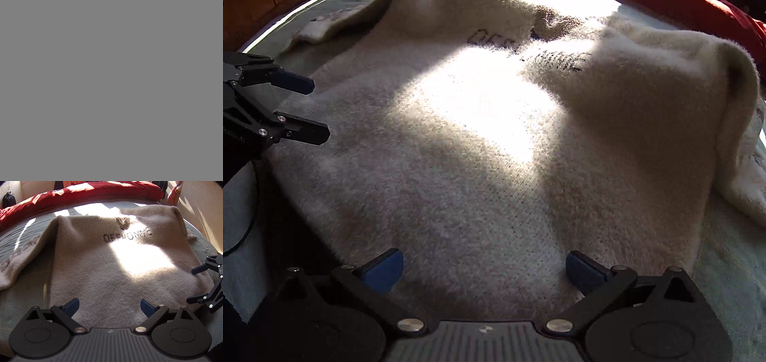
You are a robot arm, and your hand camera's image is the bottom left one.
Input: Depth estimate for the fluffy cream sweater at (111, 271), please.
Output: 22.0cm
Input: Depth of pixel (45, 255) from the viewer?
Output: 24.8cm
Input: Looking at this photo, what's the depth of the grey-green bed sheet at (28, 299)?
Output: 17.0cm
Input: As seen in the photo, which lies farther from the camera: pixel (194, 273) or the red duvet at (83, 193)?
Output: the red duvet at (83, 193)
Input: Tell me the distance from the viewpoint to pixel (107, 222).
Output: 29.0cm
